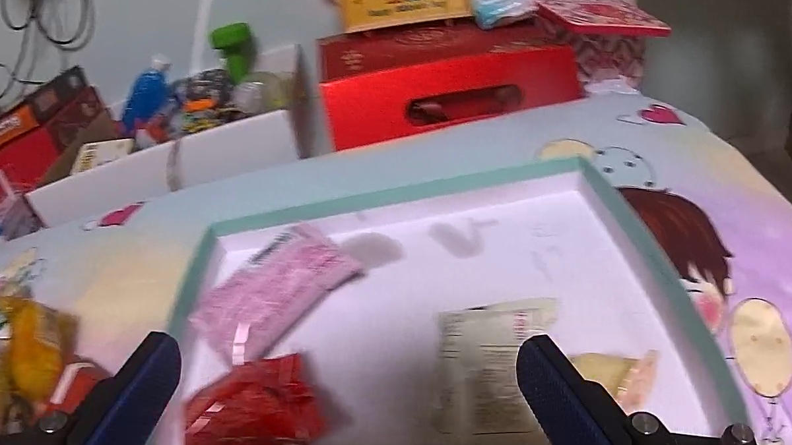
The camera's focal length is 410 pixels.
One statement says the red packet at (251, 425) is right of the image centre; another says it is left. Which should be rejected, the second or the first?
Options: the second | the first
the first
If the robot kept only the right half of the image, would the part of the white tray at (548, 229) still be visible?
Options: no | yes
yes
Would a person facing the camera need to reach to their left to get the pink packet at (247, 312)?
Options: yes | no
no
